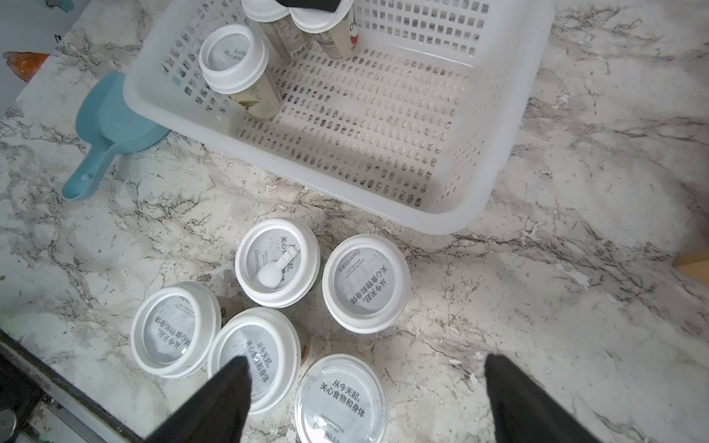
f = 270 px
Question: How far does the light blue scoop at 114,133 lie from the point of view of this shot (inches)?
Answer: 15.1 in

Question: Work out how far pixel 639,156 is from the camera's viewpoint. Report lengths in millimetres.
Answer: 275 mm

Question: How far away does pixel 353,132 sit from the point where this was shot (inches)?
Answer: 12.9 in

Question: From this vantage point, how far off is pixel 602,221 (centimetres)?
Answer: 26.5 cm

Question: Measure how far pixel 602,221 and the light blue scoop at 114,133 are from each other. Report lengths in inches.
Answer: 23.7 in

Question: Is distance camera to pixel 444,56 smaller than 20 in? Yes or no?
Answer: yes

